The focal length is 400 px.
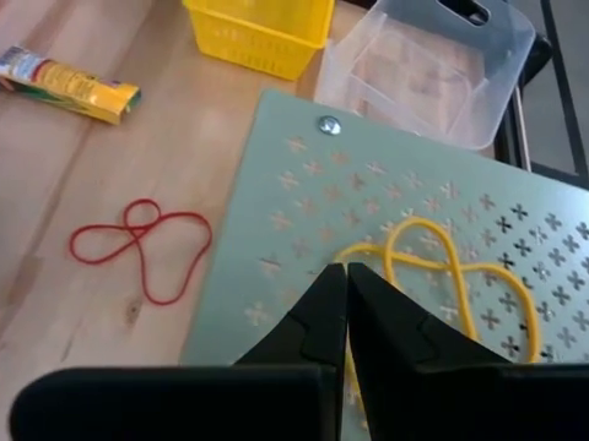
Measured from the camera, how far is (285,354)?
6.1 cm

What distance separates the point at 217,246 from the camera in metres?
0.125

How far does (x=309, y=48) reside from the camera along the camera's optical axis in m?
0.313

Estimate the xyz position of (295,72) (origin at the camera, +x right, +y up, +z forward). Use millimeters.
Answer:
(1, 129, 348)

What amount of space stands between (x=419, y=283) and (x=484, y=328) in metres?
0.027

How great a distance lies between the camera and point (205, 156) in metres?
0.313

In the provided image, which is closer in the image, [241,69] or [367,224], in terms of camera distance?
[367,224]

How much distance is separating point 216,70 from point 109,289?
7.98 inches

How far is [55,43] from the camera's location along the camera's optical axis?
326mm

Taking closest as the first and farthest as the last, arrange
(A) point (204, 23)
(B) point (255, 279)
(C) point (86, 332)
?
(B) point (255, 279) → (C) point (86, 332) → (A) point (204, 23)

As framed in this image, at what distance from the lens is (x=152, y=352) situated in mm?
250

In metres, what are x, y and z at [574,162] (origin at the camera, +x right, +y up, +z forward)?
(1.181, 0.245, 1.608)

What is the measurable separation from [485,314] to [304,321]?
0.299 feet

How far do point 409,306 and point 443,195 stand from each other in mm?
87

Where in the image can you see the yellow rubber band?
[447,276]

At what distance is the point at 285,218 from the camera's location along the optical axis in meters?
0.134

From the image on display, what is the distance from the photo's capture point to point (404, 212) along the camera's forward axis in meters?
0.145

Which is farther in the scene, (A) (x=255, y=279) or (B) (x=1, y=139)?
(B) (x=1, y=139)
